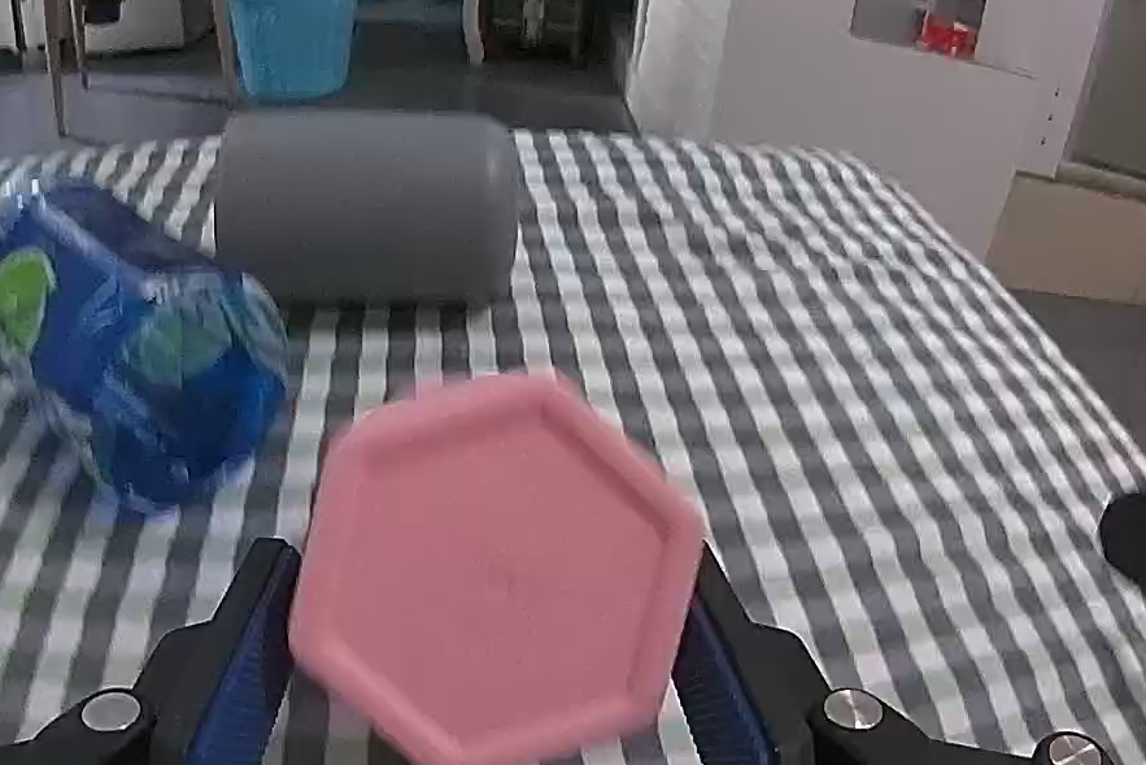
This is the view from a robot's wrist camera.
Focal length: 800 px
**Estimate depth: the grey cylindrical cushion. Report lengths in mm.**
258

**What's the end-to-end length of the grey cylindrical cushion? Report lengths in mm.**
102

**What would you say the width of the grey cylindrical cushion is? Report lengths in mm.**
67

